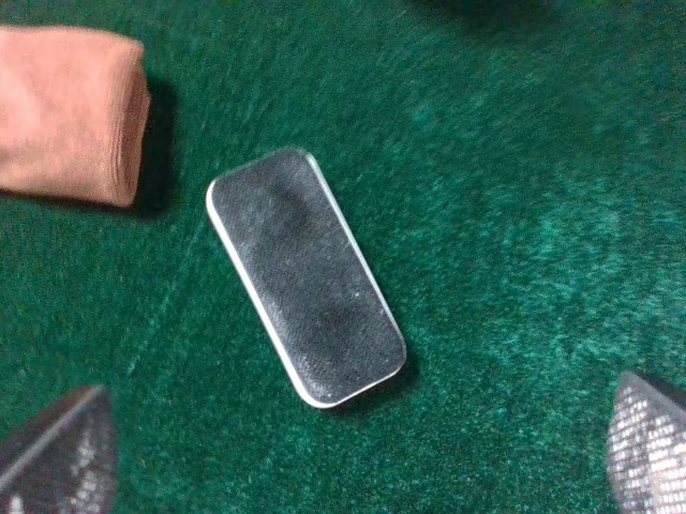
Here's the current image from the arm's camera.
Looking at the board eraser seen at (306, 275) and the spot at pixel (570, 139), what sits nearer the lens is the board eraser seen at (306, 275).
Between the spot at pixel (109, 96) and the spot at pixel (278, 73), the one closer to the camera is the spot at pixel (109, 96).
The depth of the spot at pixel (447, 237) is 357 mm.
Between the board eraser seen at (306, 275) and the spot at pixel (453, 84), the distance is 144 mm.
Measured in 3D, the distance from the spot at pixel (447, 237) to the spot at pixel (570, 139) is 93 mm.
